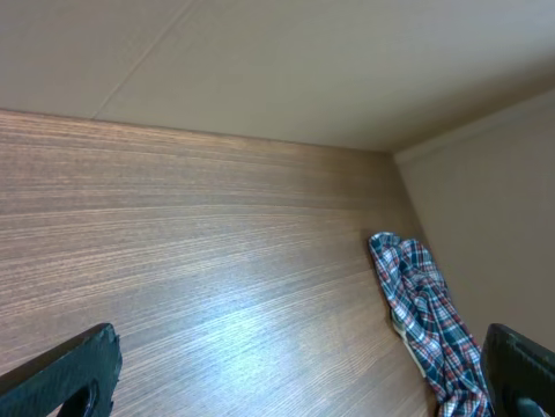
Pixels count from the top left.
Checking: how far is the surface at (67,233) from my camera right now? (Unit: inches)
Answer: 13.4 inches
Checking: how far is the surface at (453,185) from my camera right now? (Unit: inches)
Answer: 34.7 inches
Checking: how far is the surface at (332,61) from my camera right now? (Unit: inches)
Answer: 16.8 inches
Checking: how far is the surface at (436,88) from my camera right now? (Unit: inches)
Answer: 23.3 inches
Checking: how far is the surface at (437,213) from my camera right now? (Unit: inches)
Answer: 35.9 inches
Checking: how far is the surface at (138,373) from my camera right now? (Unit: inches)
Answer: 13.2 inches
